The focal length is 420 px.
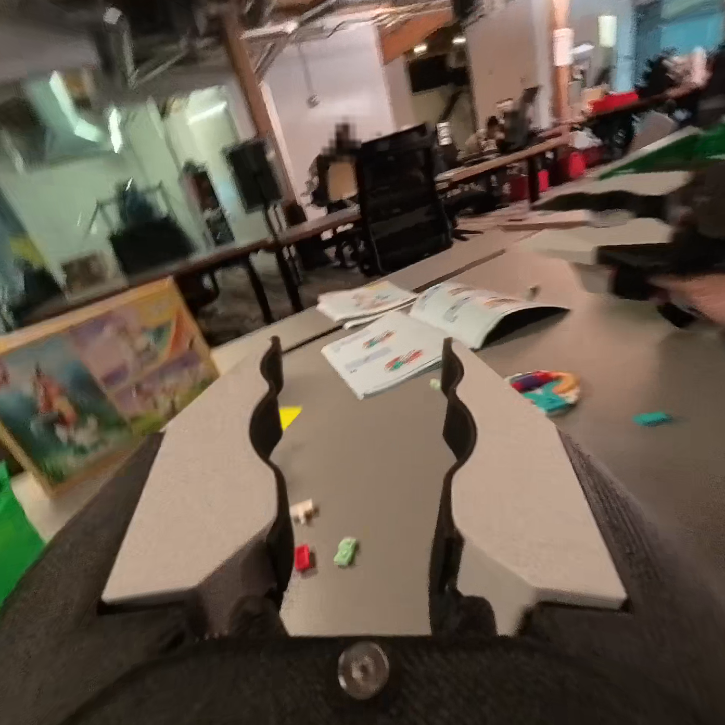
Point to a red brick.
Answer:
(303, 558)

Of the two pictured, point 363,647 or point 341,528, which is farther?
point 341,528

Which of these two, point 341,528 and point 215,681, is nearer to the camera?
point 215,681

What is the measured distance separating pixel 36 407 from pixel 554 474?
0.444 meters

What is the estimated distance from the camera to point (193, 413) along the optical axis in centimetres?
9.8

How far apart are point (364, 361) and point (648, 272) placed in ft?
0.892

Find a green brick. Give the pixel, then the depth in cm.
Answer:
(345, 551), 22.8 cm

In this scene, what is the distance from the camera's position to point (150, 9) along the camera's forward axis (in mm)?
4469

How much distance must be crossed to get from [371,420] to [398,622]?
18.2 centimetres

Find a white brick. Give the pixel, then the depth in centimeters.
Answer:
(304, 511), 26.8 centimeters

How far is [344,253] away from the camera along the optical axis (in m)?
5.006

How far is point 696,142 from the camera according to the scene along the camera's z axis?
58.9 cm

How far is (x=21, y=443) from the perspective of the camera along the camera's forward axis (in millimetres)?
375

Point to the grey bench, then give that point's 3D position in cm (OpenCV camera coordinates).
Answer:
[679, 506], at (15.5, 7.1, 19.8)

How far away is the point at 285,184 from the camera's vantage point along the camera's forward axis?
4.953m

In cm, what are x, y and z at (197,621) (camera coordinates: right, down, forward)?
(-2.4, 3.8, 6.0)

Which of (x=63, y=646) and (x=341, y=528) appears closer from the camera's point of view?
(x=63, y=646)

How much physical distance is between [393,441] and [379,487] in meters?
0.050

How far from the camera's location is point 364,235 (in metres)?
2.269

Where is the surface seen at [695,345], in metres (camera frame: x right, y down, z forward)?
(0.254, -0.012, 0.316)

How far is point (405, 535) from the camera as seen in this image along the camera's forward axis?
233mm
